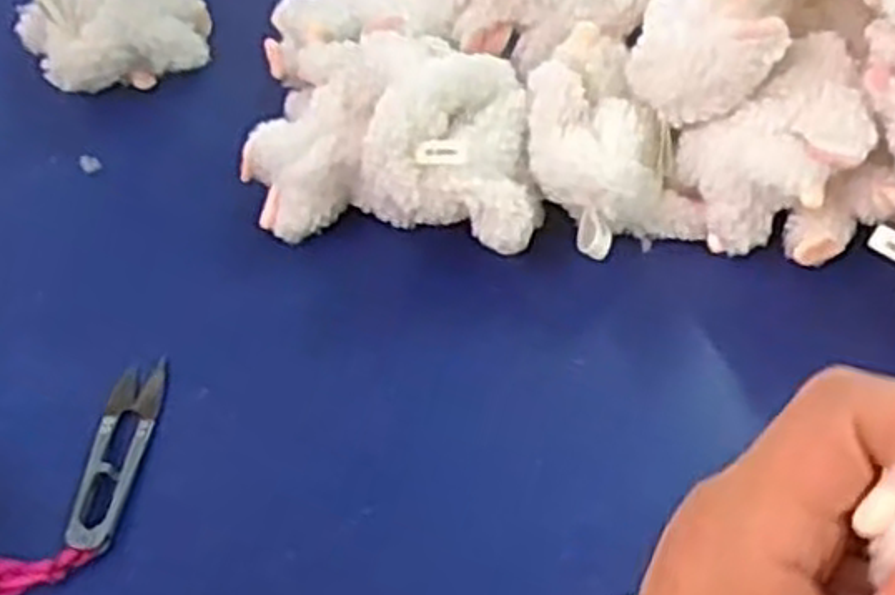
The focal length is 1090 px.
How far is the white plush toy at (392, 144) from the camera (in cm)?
55.5
